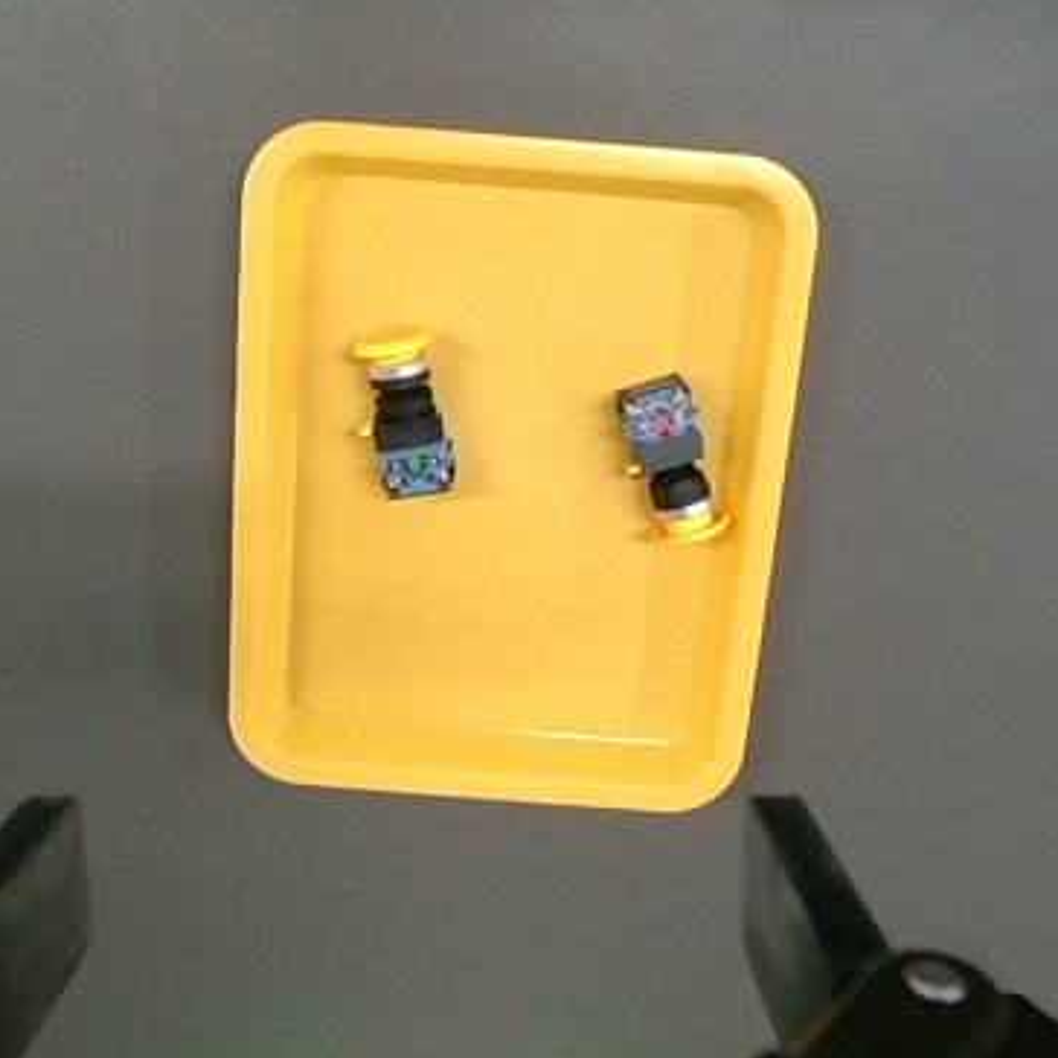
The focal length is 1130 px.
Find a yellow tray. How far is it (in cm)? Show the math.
Position in the image: (495, 637)
Edges: (482, 795), (536, 140)
Span in pixels = √((536 - 482)² + (795 - 140)²) = 657 px
Physical span ≈ 33.1 cm
Distance from the camera = focal length · physical span / span in pixels = 1130 · 33.1 / 657 = 56.9 cm
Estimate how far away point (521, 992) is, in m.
0.641
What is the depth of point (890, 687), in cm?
59.2
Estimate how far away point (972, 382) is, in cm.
55.5
